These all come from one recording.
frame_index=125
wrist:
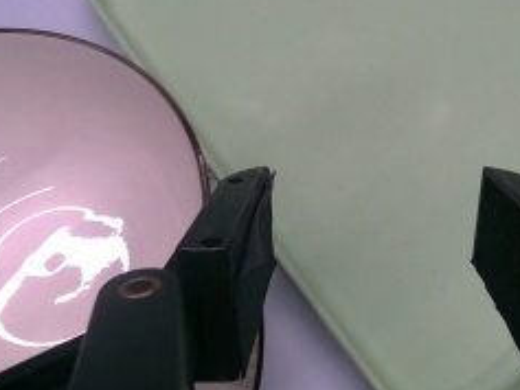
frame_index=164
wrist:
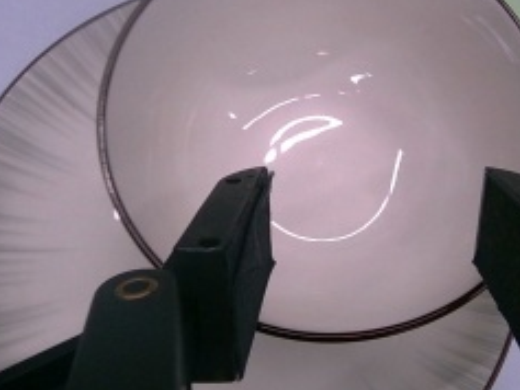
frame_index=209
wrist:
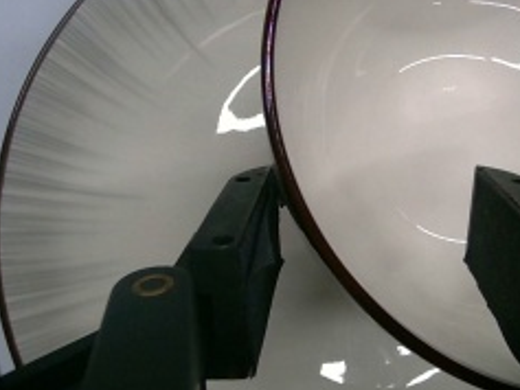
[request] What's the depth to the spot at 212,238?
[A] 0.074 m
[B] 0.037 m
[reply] A
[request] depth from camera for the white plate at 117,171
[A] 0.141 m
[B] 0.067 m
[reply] A
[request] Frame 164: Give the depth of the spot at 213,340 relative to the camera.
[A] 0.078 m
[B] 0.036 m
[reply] A
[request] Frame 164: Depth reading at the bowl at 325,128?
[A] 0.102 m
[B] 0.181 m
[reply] B
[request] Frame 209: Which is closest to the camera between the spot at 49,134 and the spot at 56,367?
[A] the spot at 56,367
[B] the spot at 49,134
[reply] A
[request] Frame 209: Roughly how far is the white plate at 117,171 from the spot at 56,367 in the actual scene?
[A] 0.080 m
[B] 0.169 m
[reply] A
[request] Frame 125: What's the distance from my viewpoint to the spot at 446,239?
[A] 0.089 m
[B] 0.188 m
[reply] B
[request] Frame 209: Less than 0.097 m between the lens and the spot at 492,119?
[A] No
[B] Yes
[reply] A
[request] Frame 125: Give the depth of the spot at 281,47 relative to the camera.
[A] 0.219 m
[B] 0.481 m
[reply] A
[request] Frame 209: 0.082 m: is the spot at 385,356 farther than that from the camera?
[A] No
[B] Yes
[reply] B
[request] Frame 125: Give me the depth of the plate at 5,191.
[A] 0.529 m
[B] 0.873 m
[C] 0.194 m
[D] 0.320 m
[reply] C
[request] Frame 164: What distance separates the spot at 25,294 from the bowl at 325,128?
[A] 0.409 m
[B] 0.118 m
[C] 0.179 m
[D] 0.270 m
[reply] B
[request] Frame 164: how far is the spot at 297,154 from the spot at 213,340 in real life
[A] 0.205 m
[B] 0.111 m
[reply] B
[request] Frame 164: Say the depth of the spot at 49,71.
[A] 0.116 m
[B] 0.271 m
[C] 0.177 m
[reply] C
